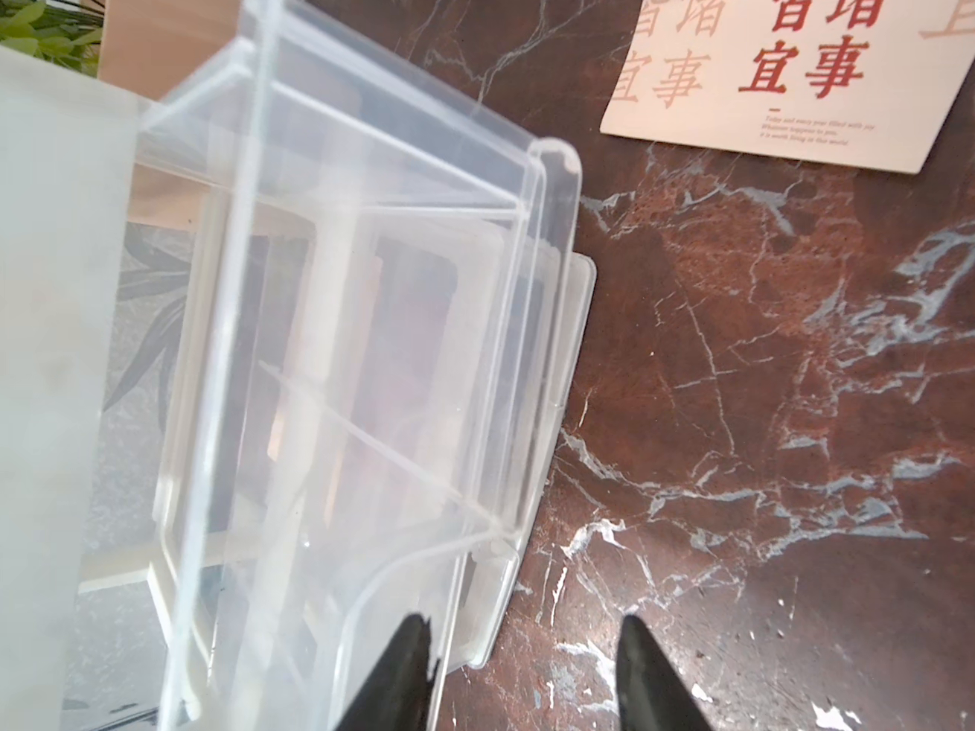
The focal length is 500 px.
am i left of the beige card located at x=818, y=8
Yep.
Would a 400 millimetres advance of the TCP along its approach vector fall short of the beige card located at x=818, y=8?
Nope.
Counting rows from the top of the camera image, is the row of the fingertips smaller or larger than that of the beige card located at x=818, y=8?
Larger.
